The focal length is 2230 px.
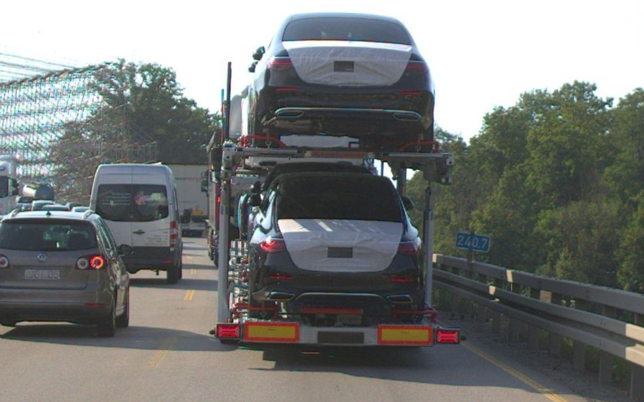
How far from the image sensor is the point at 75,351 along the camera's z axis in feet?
80.7

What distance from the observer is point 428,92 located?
22.3 meters

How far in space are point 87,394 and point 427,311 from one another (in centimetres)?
528

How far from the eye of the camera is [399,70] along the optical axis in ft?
73.9

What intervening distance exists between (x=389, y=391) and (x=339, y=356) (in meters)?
4.90

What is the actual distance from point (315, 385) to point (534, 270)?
1028cm

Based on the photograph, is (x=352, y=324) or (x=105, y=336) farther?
(x=105, y=336)

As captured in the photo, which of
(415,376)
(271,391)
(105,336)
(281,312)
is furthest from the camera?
(105,336)

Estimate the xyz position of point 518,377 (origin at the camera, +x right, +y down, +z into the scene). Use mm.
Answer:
(1901, 1696, 21581)

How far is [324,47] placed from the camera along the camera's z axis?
2256 cm

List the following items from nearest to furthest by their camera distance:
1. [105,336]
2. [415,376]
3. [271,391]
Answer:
[271,391], [415,376], [105,336]

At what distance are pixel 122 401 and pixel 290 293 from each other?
4787mm

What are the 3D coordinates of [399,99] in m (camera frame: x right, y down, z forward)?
(0.79, -1.01, 22.49)

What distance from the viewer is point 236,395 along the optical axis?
1904 centimetres

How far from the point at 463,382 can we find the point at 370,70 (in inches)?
134

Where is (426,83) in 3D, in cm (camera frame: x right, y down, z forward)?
(106, -118, 2257)

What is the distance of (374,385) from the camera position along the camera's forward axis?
20.3 meters

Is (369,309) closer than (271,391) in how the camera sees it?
No

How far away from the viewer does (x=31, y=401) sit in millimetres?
17877

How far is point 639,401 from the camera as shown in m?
19.6

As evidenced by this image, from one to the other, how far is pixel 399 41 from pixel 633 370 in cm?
406

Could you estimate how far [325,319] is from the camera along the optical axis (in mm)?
23255
